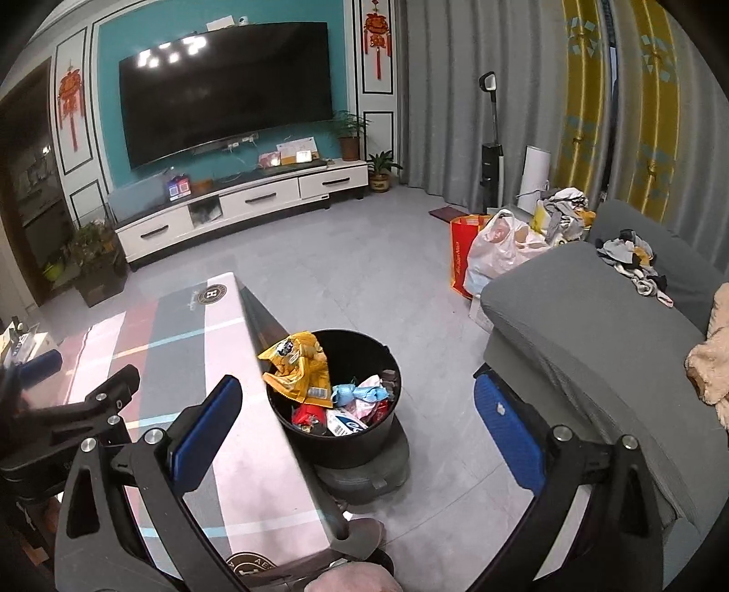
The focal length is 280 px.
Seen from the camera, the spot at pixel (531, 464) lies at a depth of 6.1cm.
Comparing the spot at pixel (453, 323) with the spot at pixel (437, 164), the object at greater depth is the spot at pixel (437, 164).
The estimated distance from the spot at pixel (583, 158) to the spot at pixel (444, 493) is 176.9cm.
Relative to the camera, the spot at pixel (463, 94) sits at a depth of 164.1cm.
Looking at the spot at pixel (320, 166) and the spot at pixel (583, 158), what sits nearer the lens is the spot at pixel (583, 158).
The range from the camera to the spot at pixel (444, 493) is 60.1cm.
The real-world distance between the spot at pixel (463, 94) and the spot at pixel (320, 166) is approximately 127.9cm.
